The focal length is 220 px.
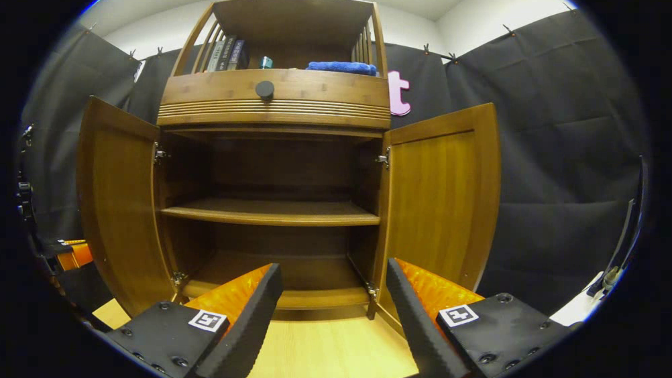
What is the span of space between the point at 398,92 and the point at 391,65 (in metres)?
0.230

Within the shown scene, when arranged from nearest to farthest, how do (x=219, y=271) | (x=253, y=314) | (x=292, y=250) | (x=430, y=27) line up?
(x=253, y=314) → (x=219, y=271) → (x=292, y=250) → (x=430, y=27)

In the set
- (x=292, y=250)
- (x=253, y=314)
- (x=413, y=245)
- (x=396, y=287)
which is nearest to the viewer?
(x=253, y=314)

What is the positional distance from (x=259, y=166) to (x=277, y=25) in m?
0.708

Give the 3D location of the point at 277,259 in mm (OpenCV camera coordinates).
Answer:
(-255, 355, 883)

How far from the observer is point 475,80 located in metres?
0.997

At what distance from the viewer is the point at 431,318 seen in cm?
7.5

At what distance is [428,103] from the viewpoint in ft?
3.690

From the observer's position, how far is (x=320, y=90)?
0.449m

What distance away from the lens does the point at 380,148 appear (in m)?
0.536

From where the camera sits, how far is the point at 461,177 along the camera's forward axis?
28.1 centimetres

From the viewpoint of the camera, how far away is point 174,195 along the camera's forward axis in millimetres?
474

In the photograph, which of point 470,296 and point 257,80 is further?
point 257,80

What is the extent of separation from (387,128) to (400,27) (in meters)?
2.040

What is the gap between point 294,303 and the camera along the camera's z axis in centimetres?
57.1

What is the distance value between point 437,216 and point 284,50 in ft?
3.304

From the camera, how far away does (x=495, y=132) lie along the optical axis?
0.696 ft

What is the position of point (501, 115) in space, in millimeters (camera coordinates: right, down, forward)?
(917, -431, 860)

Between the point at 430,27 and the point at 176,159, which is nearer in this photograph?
the point at 176,159

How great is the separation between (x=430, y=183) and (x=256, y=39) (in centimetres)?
100.6

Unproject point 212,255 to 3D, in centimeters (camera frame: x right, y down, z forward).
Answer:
(-50.2, 32.0, 74.9)

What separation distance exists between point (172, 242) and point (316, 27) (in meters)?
1.051

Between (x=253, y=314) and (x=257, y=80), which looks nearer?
(x=253, y=314)
